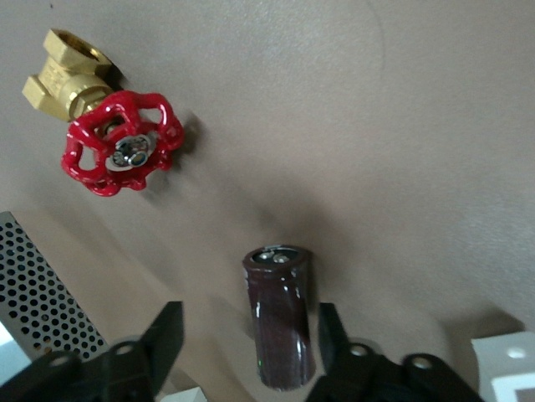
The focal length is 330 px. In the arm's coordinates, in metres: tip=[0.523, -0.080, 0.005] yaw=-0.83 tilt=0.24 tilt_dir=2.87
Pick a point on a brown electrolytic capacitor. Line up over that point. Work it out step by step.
Brown electrolytic capacitor: at (276, 268)
Going straight down, the gripper lands at: (255, 315)
Error right in the image ≈ 0.017 m
Error up in the image ≈ 0.039 m
Image right, in the arm's axes = (cos(yaw), sin(yaw)) = (cos(-0.83), sin(-0.83)) = (0.675, -0.738)
Image up, in the arm's axes = (-sin(yaw), cos(yaw)) = (0.738, 0.675)
Move = error right × image right + error up × image up = 0.017 × (0.675, -0.738) + 0.039 × (0.738, 0.675) = (0.040, 0.014) m
New position = tip + move = (0.523, -0.080) + (0.040, 0.014) = (0.563, -0.066) m
Distance to move = √(0.040² + 0.014²) = 0.042 m
Already lined up (within 0.02 m)? 0.042 ≥ 0.02, so no
